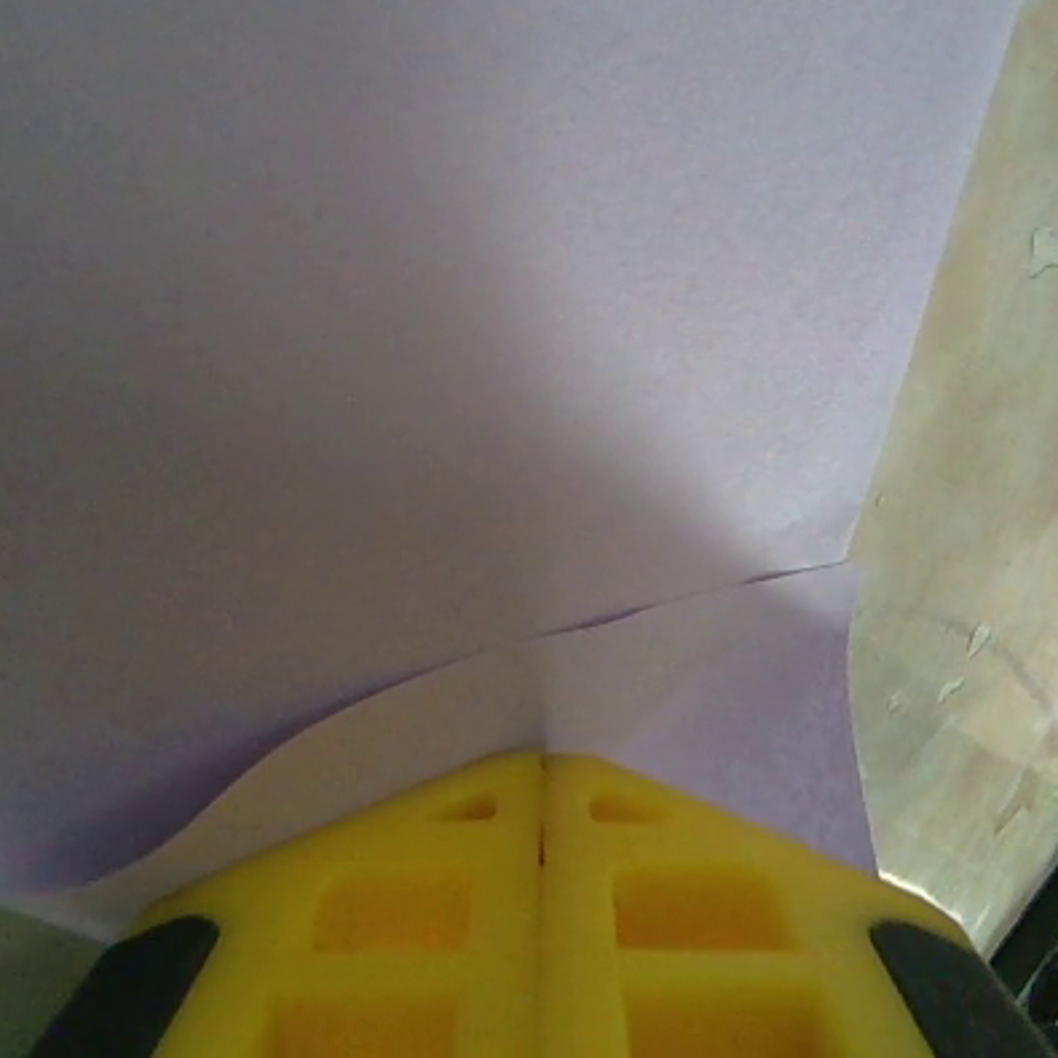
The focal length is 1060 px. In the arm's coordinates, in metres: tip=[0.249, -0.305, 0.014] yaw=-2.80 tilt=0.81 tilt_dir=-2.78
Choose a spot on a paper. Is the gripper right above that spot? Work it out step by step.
Paper: pixel (330, 229)
Going straight down, the gripper lands at: (521, 795)
Gap right in the image ≈ -0.015 m
Gap up in the image ≈ 0.055 m
Image right, in the arm's axes = (cos(yaw), sin(yaw)) = (cos(-2.80), sin(-2.80)) = (-0.942, -0.335)
Image up, in the arm's axes = (-sin(yaw), cos(yaw)) = (0.335, -0.942)
Move = gap right · image right + gap up · image up = -0.015 · (-0.942, -0.335) + 0.055 · (0.335, -0.942) = (0.033, -0.047) m
Target = tip + move = (0.249, -0.305) + (0.033, -0.047) = (0.282, -0.352) m
Length of the move = √(0.033² + (-0.047)²) = 0.057 m
Lined up (within 0.02 m)? 0.057 ≥ 0.02, so no
